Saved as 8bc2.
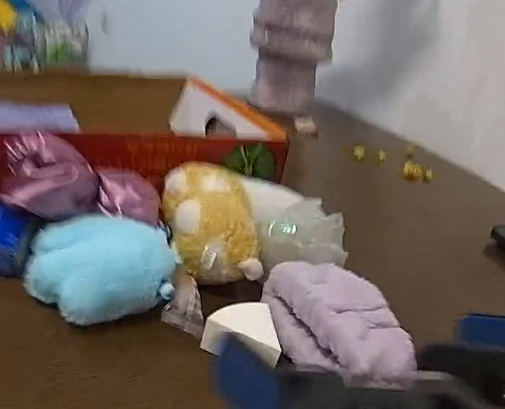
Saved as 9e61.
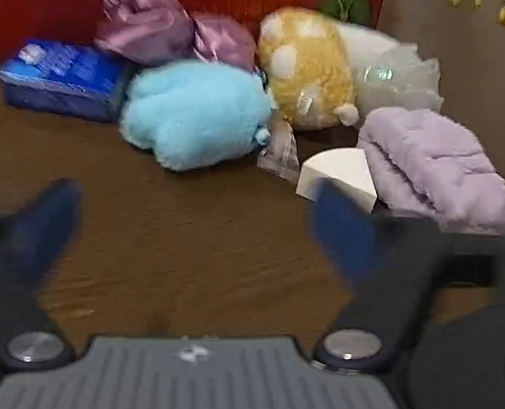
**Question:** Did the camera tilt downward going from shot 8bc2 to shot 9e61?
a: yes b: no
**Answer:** a: yes

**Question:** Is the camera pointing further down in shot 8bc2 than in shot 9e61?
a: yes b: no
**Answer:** b: no

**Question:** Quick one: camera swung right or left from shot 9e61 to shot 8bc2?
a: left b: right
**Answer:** b: right

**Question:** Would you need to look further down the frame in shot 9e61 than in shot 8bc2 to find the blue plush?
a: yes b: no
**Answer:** b: no

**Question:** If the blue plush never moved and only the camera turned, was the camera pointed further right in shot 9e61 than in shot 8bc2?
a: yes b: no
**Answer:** b: no

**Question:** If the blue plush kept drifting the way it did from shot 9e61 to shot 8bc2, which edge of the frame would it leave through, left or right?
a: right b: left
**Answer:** b: left

